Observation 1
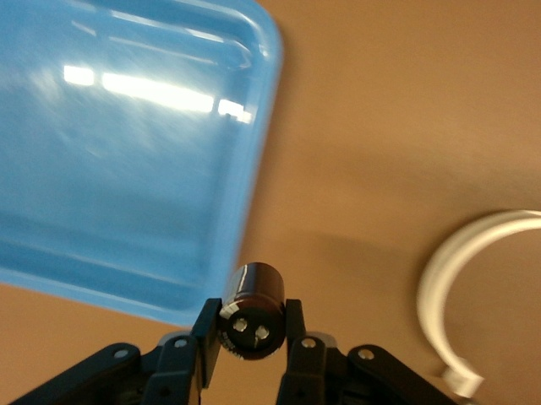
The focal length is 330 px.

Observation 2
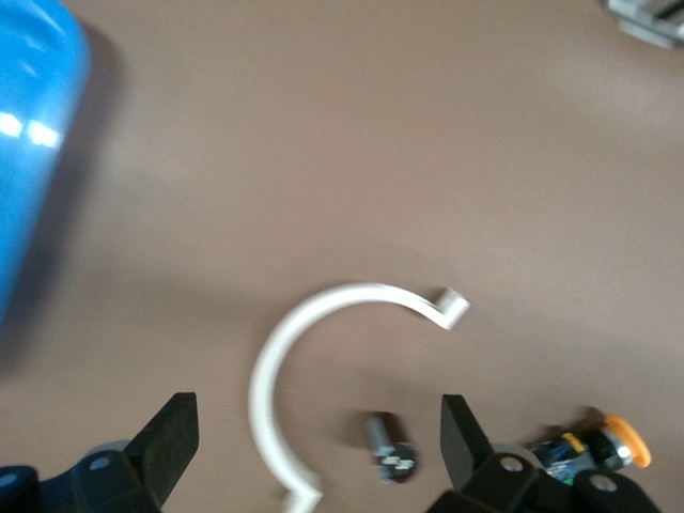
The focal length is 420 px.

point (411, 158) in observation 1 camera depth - 274 mm
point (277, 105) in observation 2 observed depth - 293 mm
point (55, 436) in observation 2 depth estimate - 294 mm
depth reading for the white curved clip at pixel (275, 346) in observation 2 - 281 mm
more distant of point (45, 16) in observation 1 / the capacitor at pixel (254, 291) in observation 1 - Point (45, 16) in observation 1
